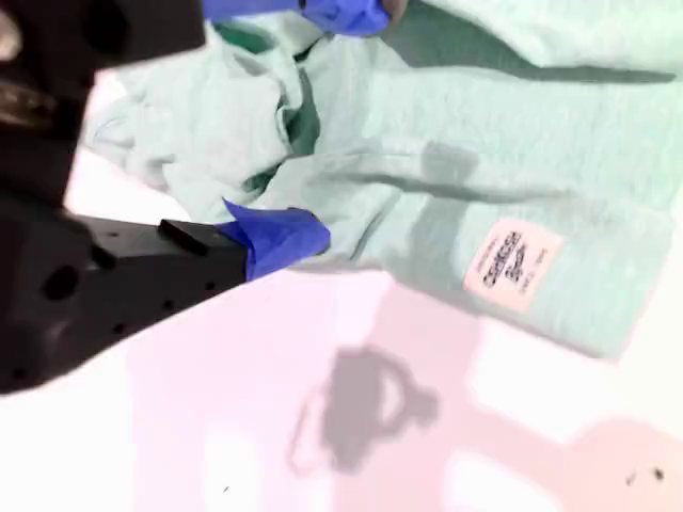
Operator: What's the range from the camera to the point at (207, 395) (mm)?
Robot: 224
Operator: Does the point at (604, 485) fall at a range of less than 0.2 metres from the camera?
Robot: yes
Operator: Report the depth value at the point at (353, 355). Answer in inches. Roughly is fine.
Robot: 7
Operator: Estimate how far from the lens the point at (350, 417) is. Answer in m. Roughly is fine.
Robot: 0.18
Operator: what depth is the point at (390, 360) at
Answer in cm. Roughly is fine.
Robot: 17
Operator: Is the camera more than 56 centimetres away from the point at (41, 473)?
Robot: no
